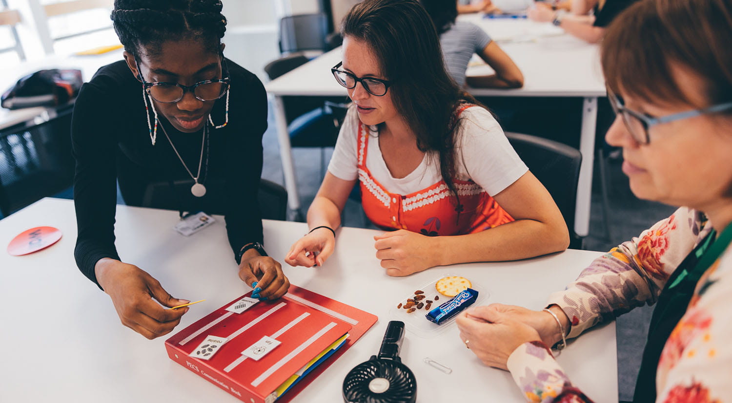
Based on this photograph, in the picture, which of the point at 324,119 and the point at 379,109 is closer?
the point at 379,109

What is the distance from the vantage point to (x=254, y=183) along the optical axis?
1.32 meters

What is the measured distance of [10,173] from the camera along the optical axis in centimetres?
252

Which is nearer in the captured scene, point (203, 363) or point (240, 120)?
point (203, 363)

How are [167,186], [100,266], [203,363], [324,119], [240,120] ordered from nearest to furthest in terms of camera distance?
1. [203,363]
2. [100,266]
3. [240,120]
4. [167,186]
5. [324,119]

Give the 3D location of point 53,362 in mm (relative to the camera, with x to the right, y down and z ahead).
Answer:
(-597, 307, 935)

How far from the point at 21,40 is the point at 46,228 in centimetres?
363

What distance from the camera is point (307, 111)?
3186 mm

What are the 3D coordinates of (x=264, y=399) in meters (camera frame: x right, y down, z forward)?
(-0.16, 0.31, 0.76)

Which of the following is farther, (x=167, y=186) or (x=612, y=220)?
(x=612, y=220)

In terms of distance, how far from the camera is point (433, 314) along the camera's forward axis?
3.04ft

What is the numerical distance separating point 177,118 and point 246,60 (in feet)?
15.7

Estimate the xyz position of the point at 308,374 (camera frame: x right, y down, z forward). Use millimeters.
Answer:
(-98, 294, 830)

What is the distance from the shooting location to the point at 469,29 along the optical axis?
2.22m

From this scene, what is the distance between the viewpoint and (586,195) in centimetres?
235

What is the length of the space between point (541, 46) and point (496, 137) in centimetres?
224

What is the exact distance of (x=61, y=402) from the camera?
2.76ft

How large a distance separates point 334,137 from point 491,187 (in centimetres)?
158

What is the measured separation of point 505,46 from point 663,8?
280 centimetres

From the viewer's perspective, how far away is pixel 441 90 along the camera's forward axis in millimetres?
1233

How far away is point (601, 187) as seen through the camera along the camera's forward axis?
2771mm

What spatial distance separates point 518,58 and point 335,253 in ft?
6.96

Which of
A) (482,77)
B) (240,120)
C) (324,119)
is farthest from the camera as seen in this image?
(324,119)
